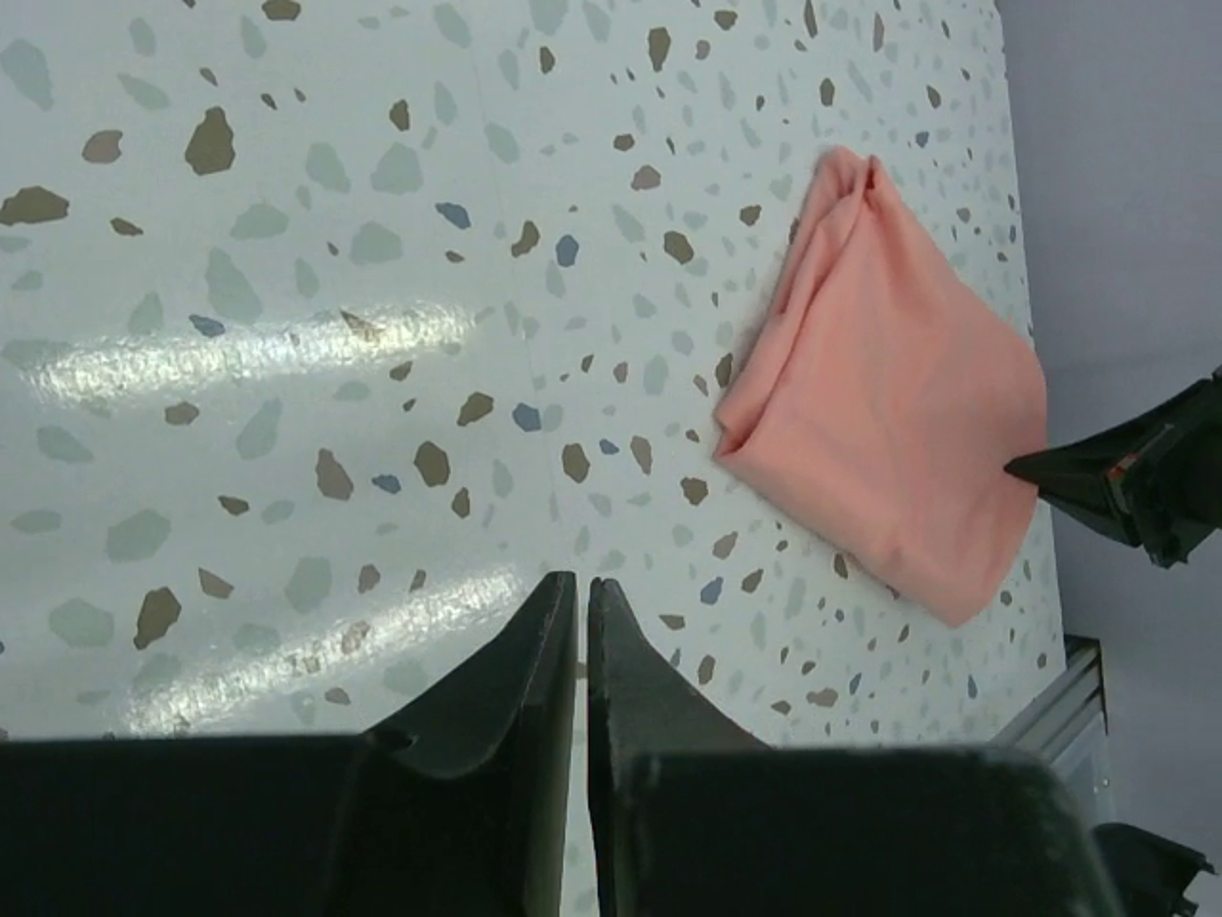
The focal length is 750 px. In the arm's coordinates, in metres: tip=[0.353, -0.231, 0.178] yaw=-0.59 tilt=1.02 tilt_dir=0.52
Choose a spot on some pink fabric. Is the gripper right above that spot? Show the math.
Pink fabric: at (881, 409)
Spot straight below the gripper: (337, 538)
Error right in the picture ≈ 0.325 m
Error up in the picture ≈ 0.067 m
Picture right, in the arm's axes = (cos(yaw), sin(yaw)) = (cos(-0.59), sin(-0.59)) = (0.831, -0.556)
Picture up, in the arm's axes = (-sin(yaw), cos(yaw)) = (0.556, 0.831)
Move = error right × picture right + error up × picture up = 0.325 × (0.831, -0.556) + 0.067 × (0.556, 0.831) = (0.307, -0.125) m
New position = tip + move = (0.353, -0.231) + (0.307, -0.125) = (0.660, -0.356) m
Length of the move = √(0.307² + (-0.125)²) = 0.331 m
Lined up (within 0.02 m)? 0.331 ≥ 0.02, so no
